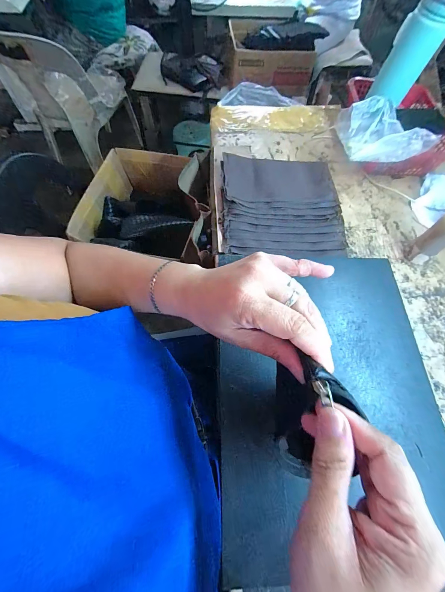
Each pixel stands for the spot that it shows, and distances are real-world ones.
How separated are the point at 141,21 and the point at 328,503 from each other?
280.2 cm

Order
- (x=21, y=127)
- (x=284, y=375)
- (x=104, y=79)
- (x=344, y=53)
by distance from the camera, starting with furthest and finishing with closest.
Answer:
1. (x=21, y=127)
2. (x=344, y=53)
3. (x=104, y=79)
4. (x=284, y=375)

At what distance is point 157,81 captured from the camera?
4.237ft

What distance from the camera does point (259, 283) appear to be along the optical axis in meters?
0.18

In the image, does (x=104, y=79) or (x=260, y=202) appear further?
(x=104, y=79)

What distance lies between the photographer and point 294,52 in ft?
3.66

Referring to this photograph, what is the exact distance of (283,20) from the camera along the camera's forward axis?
120.7 cm

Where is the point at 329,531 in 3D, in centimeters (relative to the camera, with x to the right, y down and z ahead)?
(5.1, 11.2, 12.9)

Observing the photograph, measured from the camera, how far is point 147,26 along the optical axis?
188.6 cm

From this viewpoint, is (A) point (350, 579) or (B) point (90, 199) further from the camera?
(B) point (90, 199)

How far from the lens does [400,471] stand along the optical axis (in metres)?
0.14

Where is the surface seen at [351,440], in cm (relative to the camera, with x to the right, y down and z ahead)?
(7.2, 8.0, 14.9)

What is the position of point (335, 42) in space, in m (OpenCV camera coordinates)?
(0.728, -1.631, 1.639)

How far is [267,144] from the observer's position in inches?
24.31

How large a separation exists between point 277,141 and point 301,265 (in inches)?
21.33

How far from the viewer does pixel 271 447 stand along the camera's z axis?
0.34m

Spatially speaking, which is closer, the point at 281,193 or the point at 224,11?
the point at 281,193

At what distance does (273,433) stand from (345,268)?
0.948 ft

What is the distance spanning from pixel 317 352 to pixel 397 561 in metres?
0.10

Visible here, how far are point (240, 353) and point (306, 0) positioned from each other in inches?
84.13

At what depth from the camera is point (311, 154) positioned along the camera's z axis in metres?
0.61

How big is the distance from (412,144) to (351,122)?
133mm

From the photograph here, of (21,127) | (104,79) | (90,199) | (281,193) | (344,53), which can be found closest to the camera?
(281,193)
